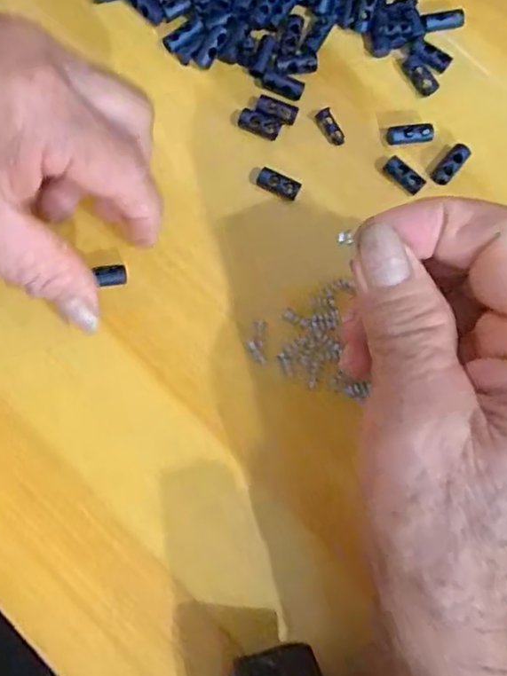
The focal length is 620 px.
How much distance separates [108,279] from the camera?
0.246m

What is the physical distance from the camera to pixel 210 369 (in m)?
0.254

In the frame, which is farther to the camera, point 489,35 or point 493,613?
point 489,35

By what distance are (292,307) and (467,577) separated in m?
0.118

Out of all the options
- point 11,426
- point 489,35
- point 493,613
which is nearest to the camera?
point 493,613

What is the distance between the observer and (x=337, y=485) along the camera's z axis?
0.826 feet

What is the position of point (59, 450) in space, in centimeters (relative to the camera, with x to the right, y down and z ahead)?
(-7.7, 4.3, 24.5)

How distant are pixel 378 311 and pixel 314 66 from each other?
5.46 inches

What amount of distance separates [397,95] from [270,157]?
63mm

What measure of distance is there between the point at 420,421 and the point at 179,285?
12.2 centimetres

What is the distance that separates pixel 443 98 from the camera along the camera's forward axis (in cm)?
26.9

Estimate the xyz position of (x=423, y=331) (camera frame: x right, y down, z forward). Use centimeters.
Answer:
(4.6, -0.3, 17.5)

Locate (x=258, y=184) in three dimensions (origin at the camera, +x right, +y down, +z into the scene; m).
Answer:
(0.001, -0.066, 0.258)

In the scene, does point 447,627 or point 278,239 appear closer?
point 447,627

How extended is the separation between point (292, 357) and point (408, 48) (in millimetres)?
145

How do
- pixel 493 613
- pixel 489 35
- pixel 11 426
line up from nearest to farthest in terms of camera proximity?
pixel 493 613
pixel 11 426
pixel 489 35

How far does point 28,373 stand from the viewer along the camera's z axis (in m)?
0.246

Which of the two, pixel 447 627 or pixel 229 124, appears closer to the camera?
pixel 447 627

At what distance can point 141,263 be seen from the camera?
9.84 inches

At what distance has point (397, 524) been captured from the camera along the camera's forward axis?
0.173 meters

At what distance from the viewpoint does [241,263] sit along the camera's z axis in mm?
256

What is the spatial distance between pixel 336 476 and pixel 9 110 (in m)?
0.177

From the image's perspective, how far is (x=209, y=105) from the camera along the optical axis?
0.259 metres
